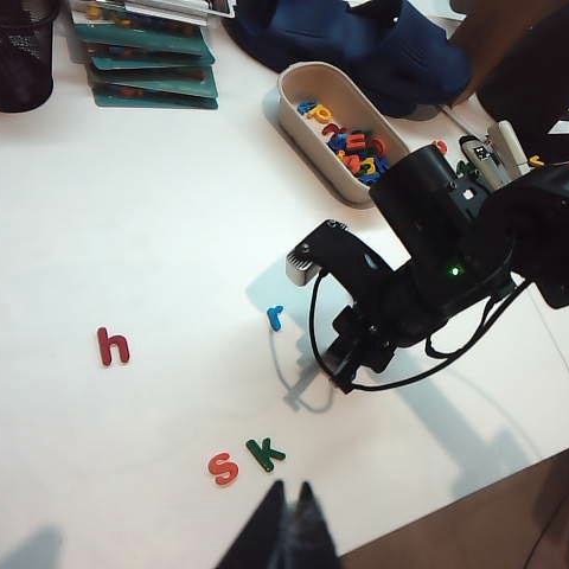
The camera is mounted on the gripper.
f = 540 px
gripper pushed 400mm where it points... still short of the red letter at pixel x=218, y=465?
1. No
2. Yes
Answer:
1.
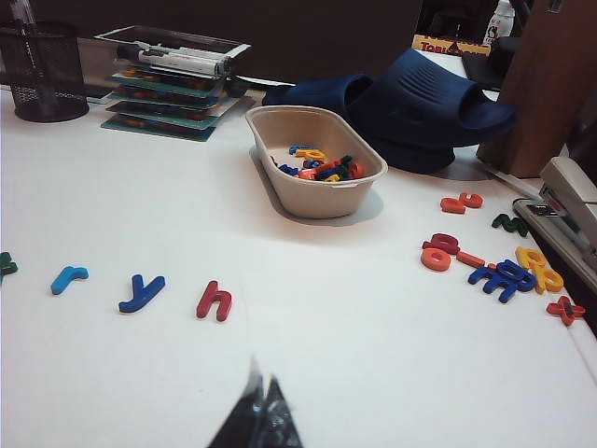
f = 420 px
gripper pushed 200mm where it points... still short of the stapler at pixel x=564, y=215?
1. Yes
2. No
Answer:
1.
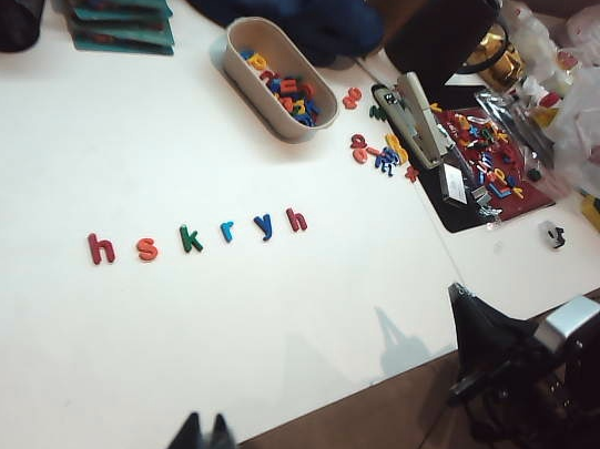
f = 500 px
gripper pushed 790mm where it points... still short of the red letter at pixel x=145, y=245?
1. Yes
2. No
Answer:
2.
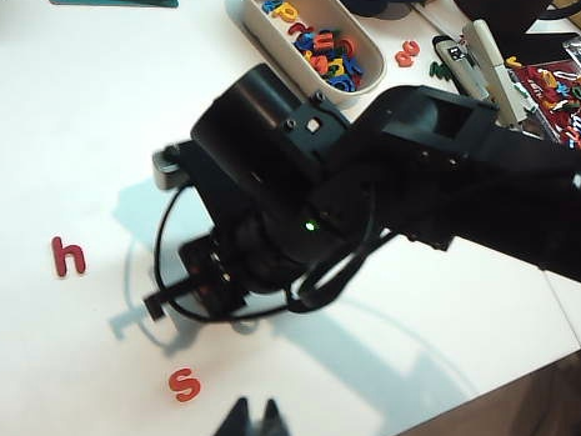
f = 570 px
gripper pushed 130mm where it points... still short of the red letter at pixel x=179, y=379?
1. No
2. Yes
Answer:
2.
